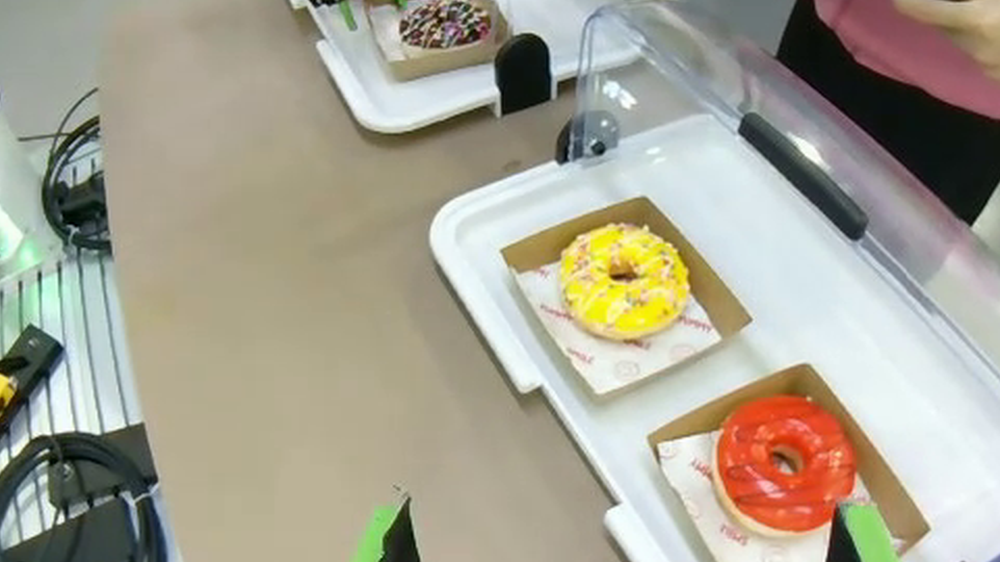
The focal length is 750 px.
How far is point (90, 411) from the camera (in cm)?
62.6
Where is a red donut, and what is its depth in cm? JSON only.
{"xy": [784, 463], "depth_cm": 46.0}
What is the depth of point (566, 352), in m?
0.50
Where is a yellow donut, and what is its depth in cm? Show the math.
Position in the image: (622, 275)
Opposite edges: (561, 290), (687, 272)
Apparent size = sqrt((687 - 561)^2 + (290 - 272)^2) = 127 px
Real size ≈ 9.1 cm
Depth = focal length * real size / apparent size = 750 * 9.1 / 127 = 53.7 cm
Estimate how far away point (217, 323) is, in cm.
52.7
